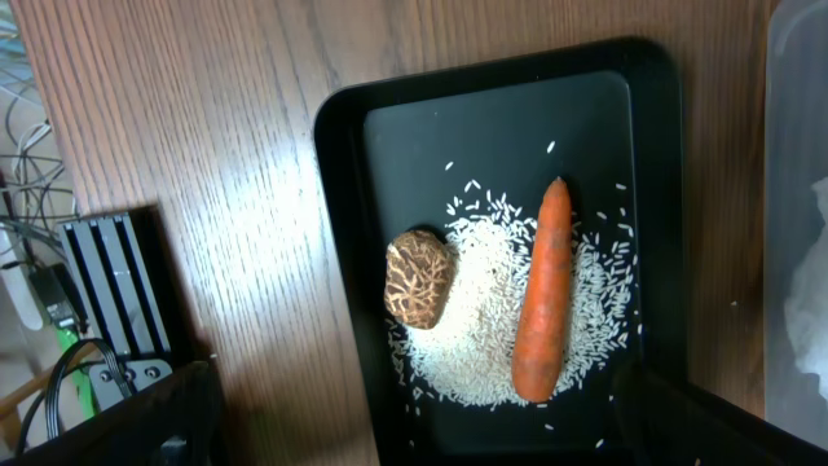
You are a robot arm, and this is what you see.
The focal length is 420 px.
Along the camera axes (x right, y down, z forward), how far is the carrot from the camera in each direction? Give signed values in cm.
(7.3, 6.4, 25.2)
